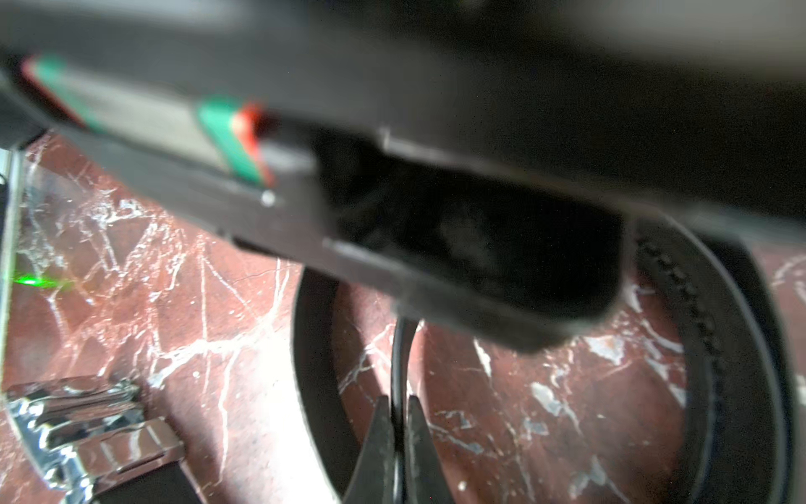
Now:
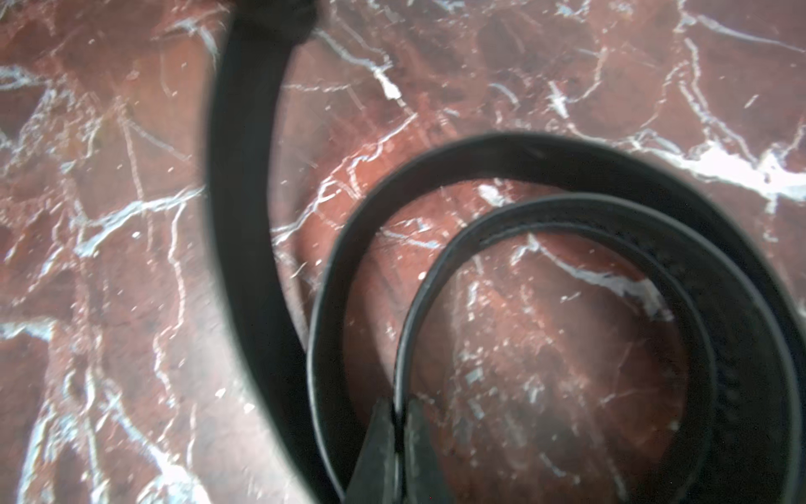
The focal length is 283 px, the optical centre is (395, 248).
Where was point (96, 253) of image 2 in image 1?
[162, 387]
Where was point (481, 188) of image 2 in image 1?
[533, 386]
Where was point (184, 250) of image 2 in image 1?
[233, 400]
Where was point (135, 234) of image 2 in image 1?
[195, 374]
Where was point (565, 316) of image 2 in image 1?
out of view
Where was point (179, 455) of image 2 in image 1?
out of view
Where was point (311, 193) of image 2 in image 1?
[352, 359]
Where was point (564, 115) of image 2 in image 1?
[636, 308]
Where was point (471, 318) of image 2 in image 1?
out of view
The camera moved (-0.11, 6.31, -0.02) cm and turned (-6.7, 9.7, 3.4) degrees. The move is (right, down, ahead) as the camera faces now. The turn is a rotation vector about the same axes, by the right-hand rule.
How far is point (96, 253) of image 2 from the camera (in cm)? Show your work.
In image 1: (162, 387)
Lens distortion: small, but non-square pixels can throw off triangulation
Estimated depth ≈ 14.8 cm
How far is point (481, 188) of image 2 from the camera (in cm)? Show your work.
In image 1: (533, 386)
Lens distortion: small, but non-square pixels can throw off triangulation
Estimated depth ≈ 13.4 cm
